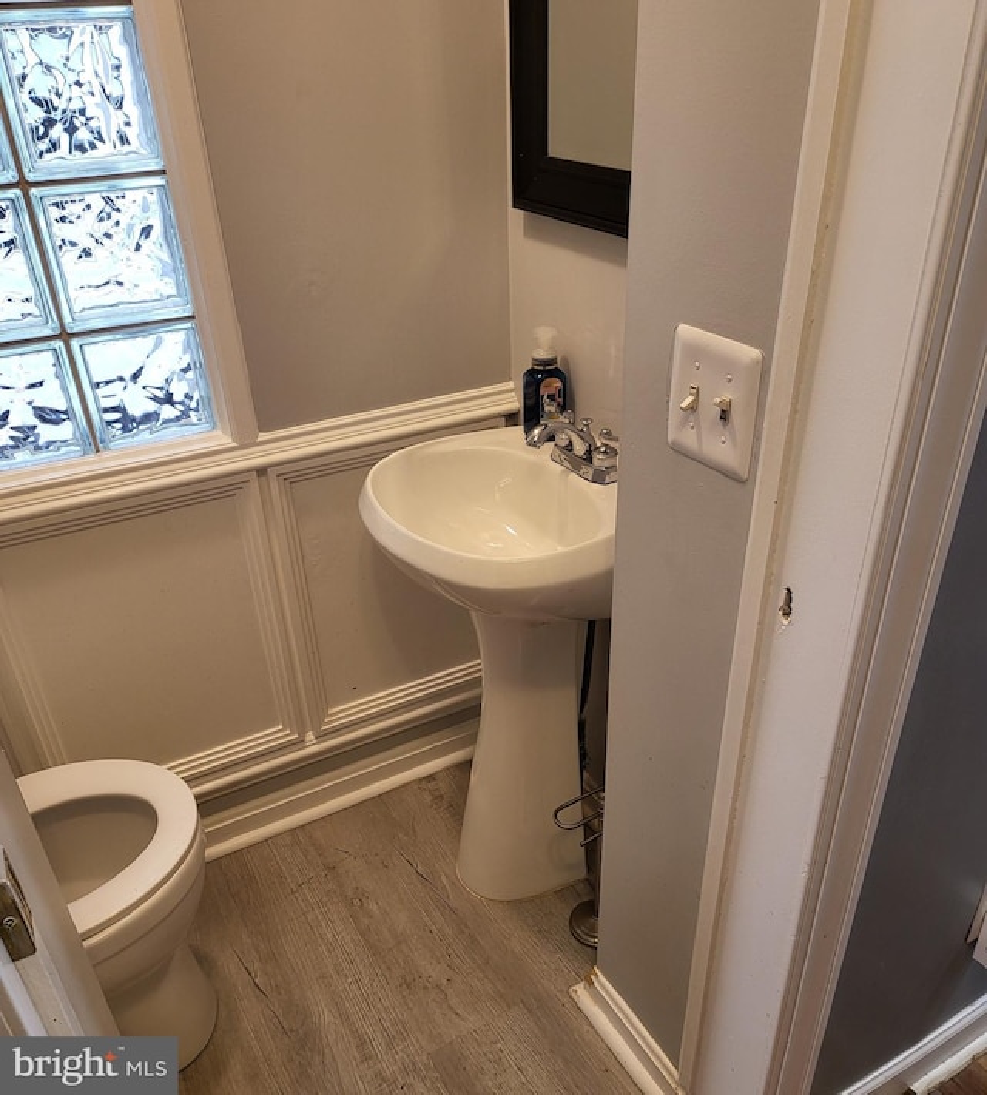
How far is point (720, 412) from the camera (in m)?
0.833
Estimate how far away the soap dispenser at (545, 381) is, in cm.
153.0
